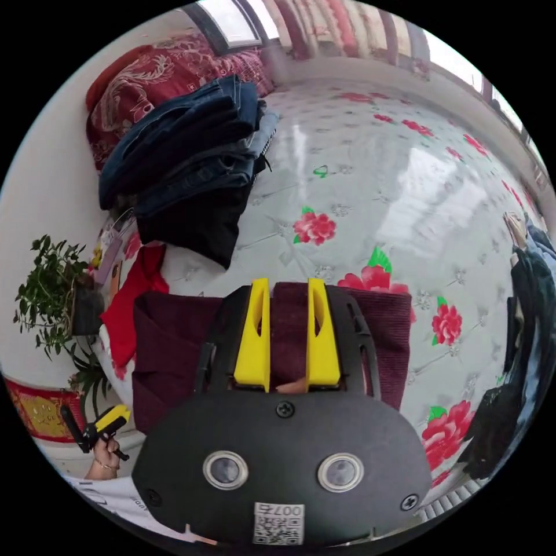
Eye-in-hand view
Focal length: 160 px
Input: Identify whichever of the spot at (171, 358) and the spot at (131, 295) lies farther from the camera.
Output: The spot at (131, 295), I'd say.
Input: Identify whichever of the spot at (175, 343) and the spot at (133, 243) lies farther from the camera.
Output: The spot at (133, 243), I'd say.
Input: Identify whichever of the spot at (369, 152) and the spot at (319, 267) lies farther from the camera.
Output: The spot at (369, 152), I'd say.
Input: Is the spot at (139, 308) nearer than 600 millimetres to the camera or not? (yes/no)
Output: Yes.
